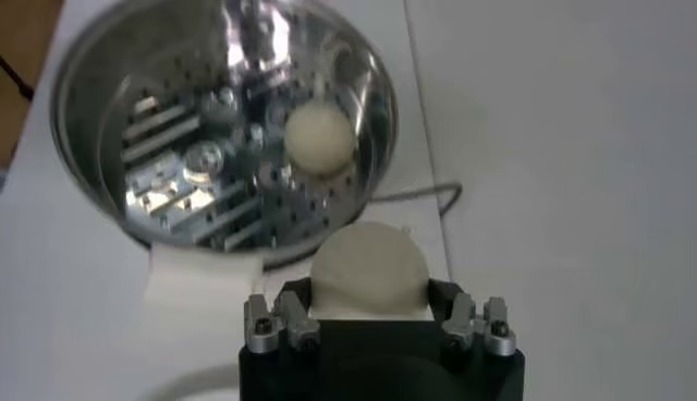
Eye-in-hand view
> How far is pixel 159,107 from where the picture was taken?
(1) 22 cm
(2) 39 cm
2
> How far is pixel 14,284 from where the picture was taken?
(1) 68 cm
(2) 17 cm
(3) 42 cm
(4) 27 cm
3
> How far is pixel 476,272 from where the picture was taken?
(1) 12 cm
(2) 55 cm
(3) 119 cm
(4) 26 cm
2
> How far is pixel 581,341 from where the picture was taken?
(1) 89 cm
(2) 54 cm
2
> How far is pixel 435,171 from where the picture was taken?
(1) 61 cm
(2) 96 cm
1
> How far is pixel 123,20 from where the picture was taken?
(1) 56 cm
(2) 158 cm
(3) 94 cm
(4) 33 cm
4
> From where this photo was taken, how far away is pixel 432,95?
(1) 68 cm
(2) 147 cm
1
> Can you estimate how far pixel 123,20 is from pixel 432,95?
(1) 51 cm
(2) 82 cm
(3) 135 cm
1
